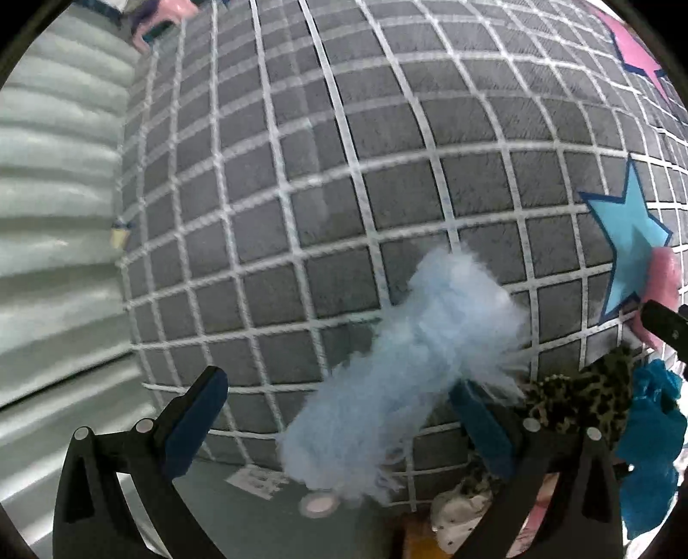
**I'd like the distance from the camera to the spot at pixel <290, 130>. (Unit: cm) Round it.**
14

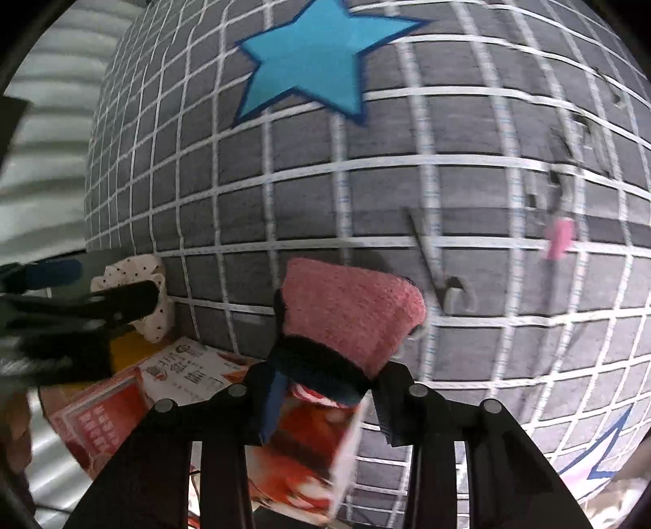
**I'd like the distance from the camera to the spot at pixel <341, 90>. (Unit: cm) Round it.**
12

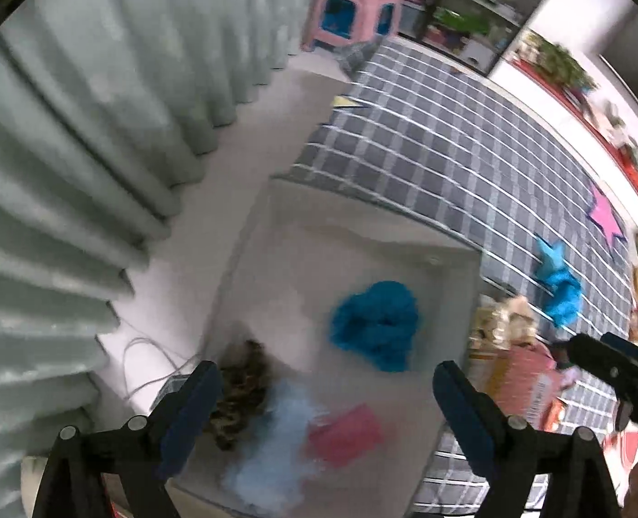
**I'd like the distance from the camera to the spot at pixel <513, 370>. (Unit: cm) Round it.**
15

